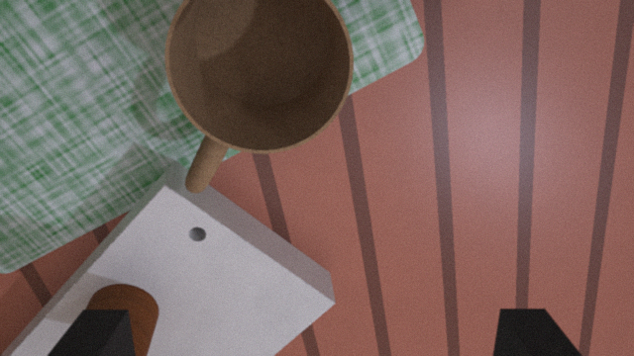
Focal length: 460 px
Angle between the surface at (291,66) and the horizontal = 0 degrees
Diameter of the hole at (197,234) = 9 mm
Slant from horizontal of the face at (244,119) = 88 degrees
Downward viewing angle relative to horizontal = 63 degrees
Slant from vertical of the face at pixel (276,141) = 0 degrees
